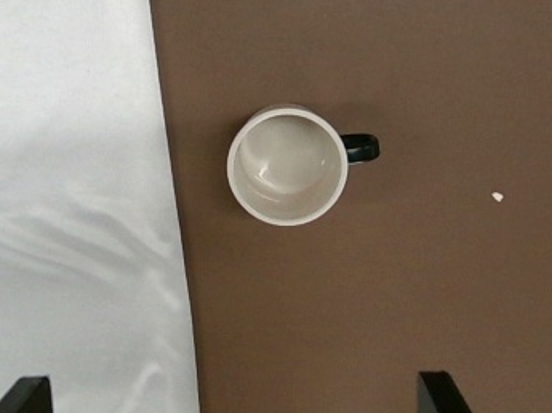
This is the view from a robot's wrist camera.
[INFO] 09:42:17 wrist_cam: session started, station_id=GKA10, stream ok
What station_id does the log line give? GKA10
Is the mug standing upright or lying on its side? standing upright
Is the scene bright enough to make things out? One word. Yes
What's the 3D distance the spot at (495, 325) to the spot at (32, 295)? 449 mm
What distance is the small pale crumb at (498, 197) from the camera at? 578 mm
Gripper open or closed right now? open, jaws wide apart
